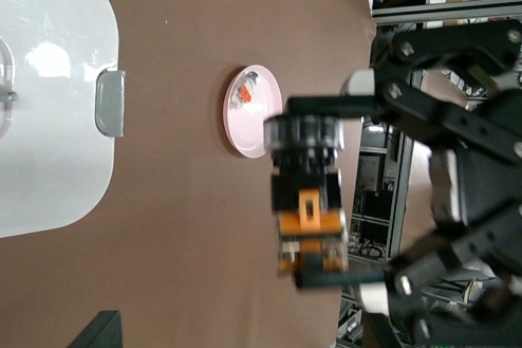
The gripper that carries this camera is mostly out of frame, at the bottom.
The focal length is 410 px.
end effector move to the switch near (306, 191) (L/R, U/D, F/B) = right 2.8 centimetres, then up 5.5 centimetres, then forward 2.7 centimetres
